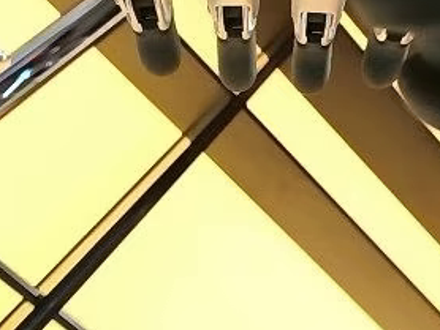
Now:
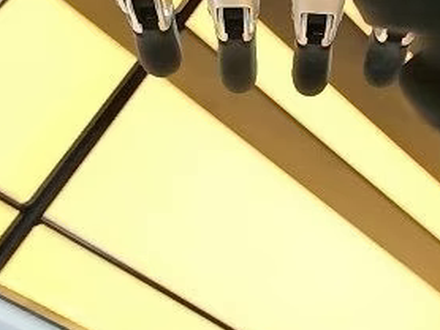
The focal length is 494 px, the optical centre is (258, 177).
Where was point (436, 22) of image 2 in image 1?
on the gripper
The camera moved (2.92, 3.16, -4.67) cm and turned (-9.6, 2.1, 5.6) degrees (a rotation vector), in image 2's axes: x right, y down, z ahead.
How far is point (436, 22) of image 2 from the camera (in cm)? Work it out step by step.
Same point in image 1: it moves with the camera, so can't triangulate
Depth ~ 6.1 cm
